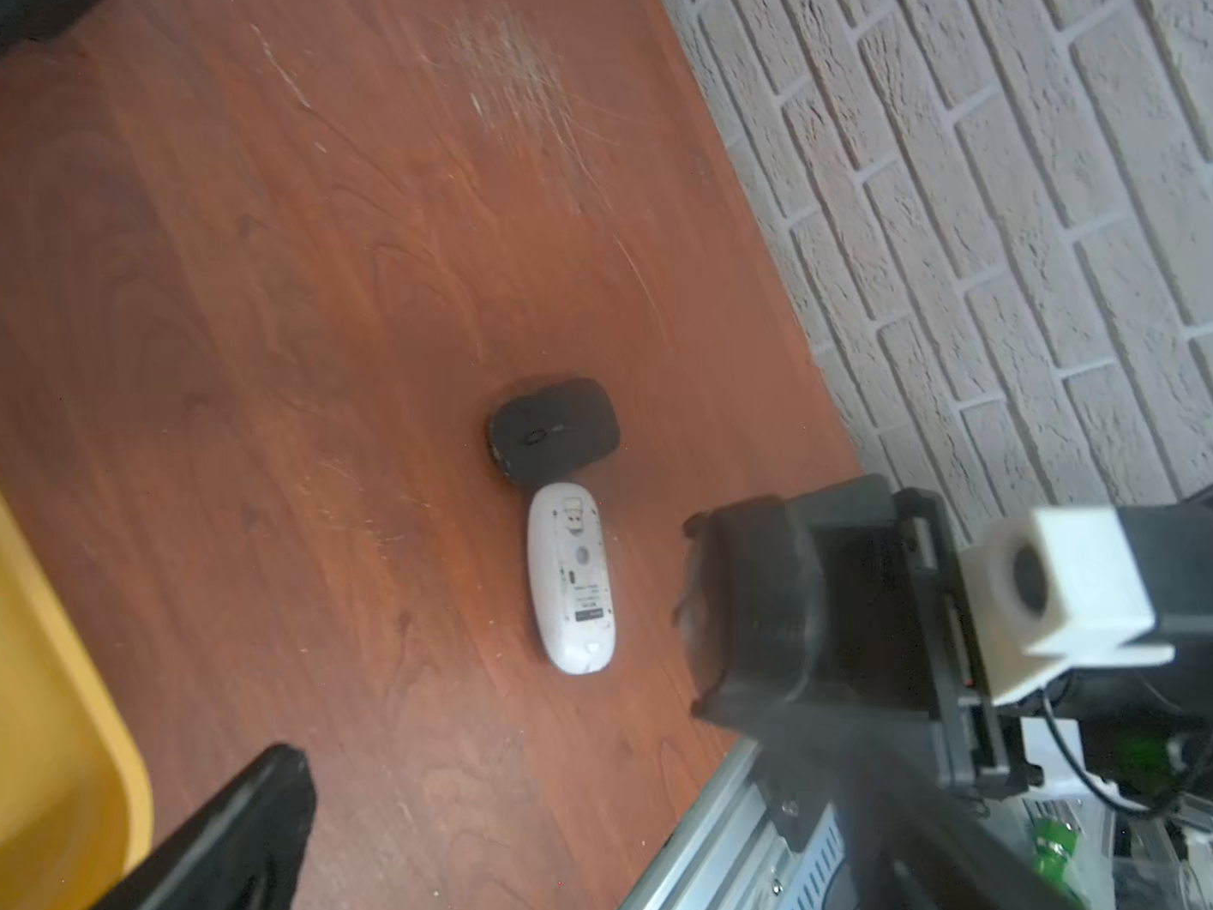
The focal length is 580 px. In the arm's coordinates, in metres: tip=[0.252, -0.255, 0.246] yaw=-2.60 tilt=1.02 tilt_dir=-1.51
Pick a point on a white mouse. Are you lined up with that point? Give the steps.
White mouse: at (567, 531)
Spot straight below the gripper: (279, 709)
Offset right in the picture ≈ 0.147 m
Offset up in the picture ≈ 0.095 m
Picture right, in the arm's axes = (cos(yaw), sin(yaw)) = (cos(-2.60), sin(-2.60)) = (-0.857, -0.516)
Picture up, in the arm's axes = (-sin(yaw), cos(yaw)) = (0.516, -0.857)
Move = offset right × picture right + offset up × picture up = 0.147 × (-0.857, -0.516) + 0.095 × (0.516, -0.857) = (-0.077, -0.157) m
Goal = tip + move = (0.252, -0.255) + (-0.077, -0.157) = (0.175, -0.412) m
Distance to move = √((-0.077)² + (-0.157)²) = 0.175 m
Lined up (within 0.02 m)? 0.175 ≥ 0.02, so no
